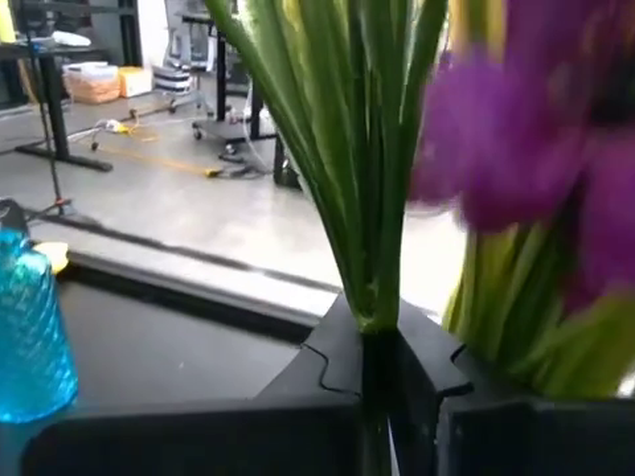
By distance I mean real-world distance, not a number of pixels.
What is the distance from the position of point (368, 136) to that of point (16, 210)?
2.028ft

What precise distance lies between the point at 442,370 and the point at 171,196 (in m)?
2.951

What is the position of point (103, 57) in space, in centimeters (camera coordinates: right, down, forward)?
(-220.2, -186.5, 452.8)

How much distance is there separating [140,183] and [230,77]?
1.462 metres

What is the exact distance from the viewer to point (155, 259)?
2.154 metres

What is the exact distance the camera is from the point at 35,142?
3315 millimetres

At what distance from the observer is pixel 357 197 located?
7.9cm

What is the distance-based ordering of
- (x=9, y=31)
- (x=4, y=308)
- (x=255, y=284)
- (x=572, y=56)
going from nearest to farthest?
(x=572, y=56) < (x=4, y=308) < (x=255, y=284) < (x=9, y=31)

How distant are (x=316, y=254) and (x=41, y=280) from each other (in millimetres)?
2066

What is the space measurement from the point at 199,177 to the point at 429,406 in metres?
3.249

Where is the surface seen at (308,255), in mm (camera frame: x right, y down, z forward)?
(-43, 96, 2325)

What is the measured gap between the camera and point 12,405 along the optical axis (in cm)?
30.9

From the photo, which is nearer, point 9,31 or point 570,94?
point 570,94

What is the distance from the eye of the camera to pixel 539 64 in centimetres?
7.1

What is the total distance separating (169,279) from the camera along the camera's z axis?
1.515ft

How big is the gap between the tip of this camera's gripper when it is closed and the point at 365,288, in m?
0.027

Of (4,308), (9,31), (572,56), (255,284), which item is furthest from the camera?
(9,31)

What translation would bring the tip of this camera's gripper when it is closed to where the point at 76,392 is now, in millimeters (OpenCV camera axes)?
(-205, 102, 236)

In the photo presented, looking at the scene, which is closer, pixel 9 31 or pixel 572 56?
pixel 572 56

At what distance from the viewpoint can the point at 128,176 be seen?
120.53 inches

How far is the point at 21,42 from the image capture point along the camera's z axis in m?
2.411

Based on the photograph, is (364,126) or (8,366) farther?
(8,366)

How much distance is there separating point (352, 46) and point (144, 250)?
91.36 inches

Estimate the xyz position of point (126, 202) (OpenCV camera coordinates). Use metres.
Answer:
(-1.163, -0.214, 2.679)

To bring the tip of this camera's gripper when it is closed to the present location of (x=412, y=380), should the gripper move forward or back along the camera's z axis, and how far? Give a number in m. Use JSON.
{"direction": "back", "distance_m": 0.036}

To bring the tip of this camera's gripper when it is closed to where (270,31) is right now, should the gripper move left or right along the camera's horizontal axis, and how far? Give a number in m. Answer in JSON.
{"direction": "left", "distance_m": 0.025}

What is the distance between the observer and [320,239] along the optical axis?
2.490 m
